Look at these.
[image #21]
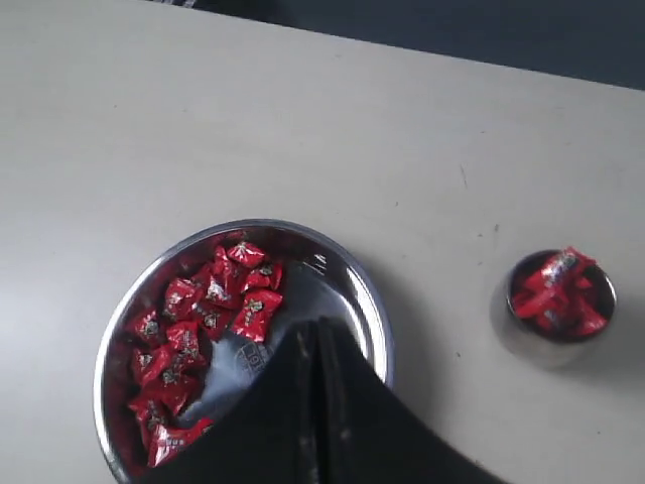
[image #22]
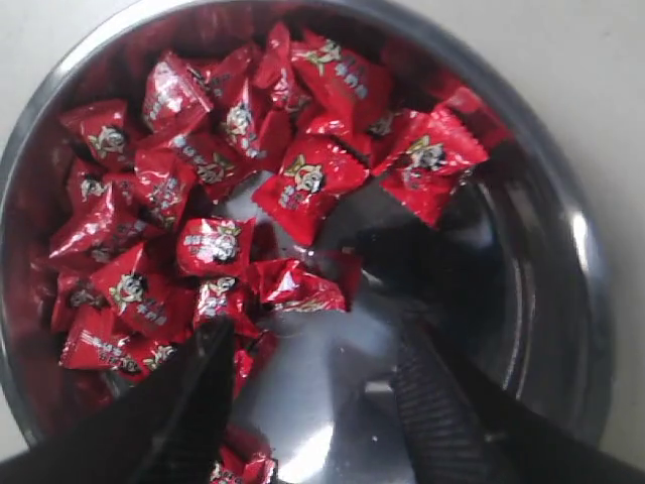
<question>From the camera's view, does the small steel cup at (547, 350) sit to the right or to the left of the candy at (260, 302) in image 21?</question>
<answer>right</answer>
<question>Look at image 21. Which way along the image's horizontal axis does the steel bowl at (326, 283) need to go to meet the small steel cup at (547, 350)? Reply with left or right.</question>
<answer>right</answer>
